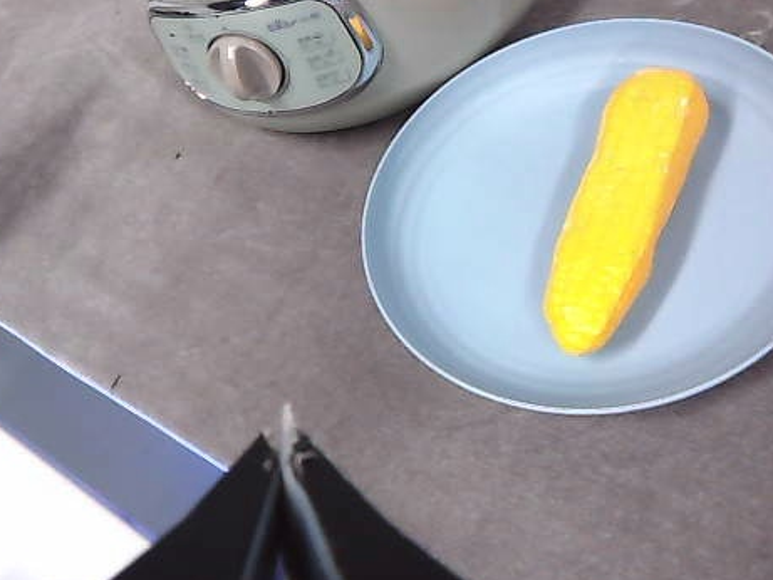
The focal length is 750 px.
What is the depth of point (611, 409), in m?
0.292
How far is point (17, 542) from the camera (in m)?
0.413
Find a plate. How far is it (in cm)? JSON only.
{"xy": [477, 180], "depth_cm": 38.1}
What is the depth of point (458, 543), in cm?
31.3
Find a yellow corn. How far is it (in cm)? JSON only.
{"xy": [656, 114], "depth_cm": 31.6}
